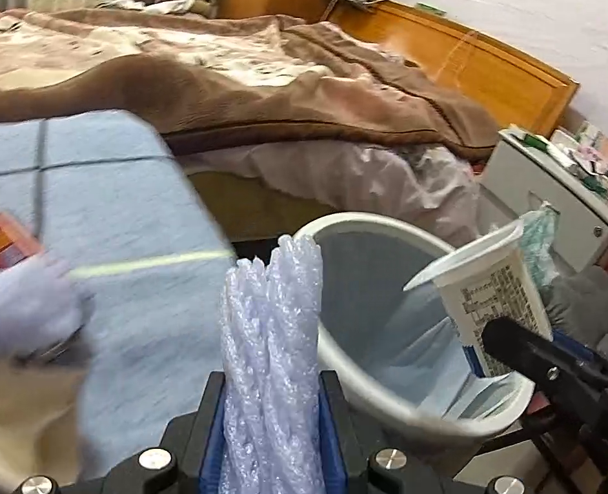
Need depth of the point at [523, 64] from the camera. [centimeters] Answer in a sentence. The distance from the camera to the point at [523, 64] is 117.5 centimeters.
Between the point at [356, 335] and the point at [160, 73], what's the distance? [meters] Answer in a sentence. The point at [160, 73] lies at a distance from the point at [356, 335] of about 0.518 meters.
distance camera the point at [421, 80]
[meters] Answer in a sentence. Along the camera's viewing axis, the point at [421, 80] is 1.303 meters out.
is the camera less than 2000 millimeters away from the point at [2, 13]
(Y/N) Y
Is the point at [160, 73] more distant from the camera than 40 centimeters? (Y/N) Y
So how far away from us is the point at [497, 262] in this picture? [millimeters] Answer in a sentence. The point at [497, 262] lies at roughly 157 millimeters from the camera.
